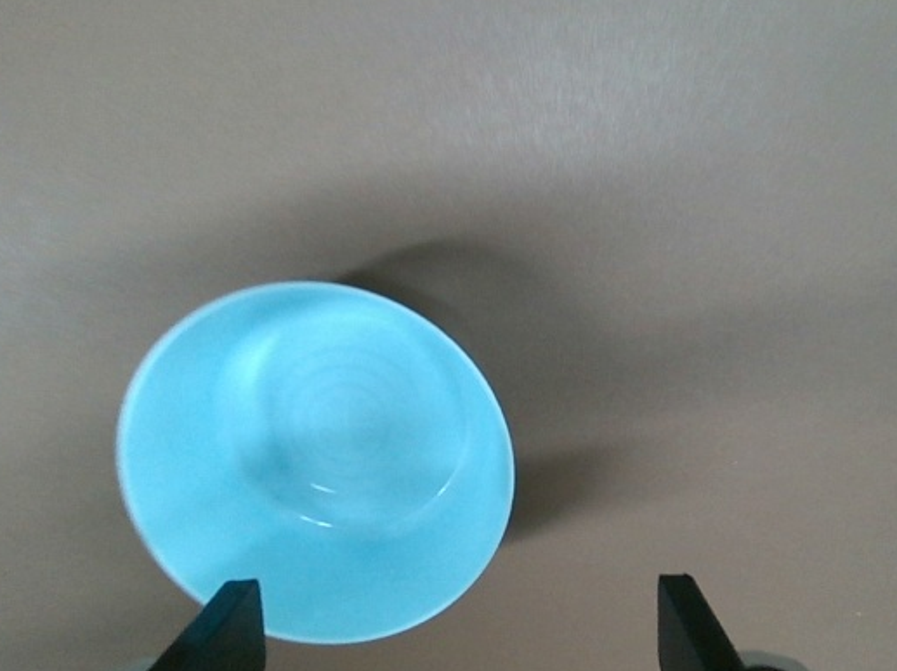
How far must the end effector move forward until its tips are level with the blue bowl seen at x=313, y=456 in millimeters? Number only. 92
what in-plane offset gets the end effector aligned with the blue bowl seen at x=313, y=456 in the wrist cam view
I need it in millimeters. Number only. Use signs: + is right and up. [-61, +8]
